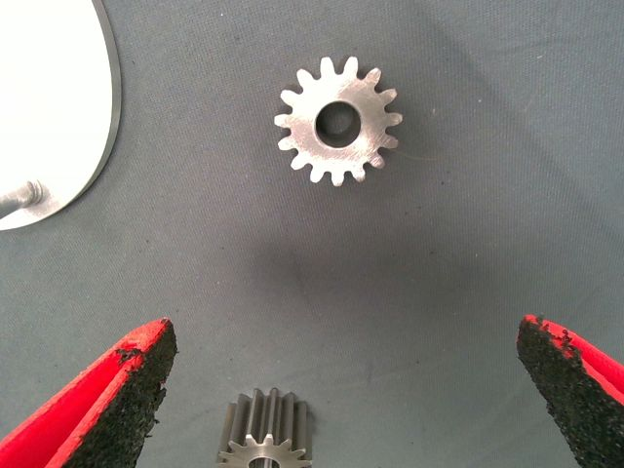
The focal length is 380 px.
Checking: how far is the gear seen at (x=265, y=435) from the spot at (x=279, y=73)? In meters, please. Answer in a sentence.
In the real scene, the gear seen at (x=265, y=435) and the spot at (x=279, y=73) are separated by 0.160 meters, point to point.
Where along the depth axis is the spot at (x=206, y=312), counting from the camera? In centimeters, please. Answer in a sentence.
Along the camera's viewing axis, the spot at (x=206, y=312) is 18.4 centimeters out.
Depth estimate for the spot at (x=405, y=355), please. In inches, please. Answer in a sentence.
In camera coordinates, the spot at (x=405, y=355) has a depth of 7.7 inches.
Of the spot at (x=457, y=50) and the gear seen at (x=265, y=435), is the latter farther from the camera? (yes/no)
Yes
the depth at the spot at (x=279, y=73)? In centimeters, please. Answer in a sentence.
The spot at (x=279, y=73) appears at a camera distance of 13.6 centimeters.
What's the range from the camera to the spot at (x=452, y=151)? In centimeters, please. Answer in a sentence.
From where the picture was taken, the spot at (x=452, y=151) is about 14.9 centimeters away.
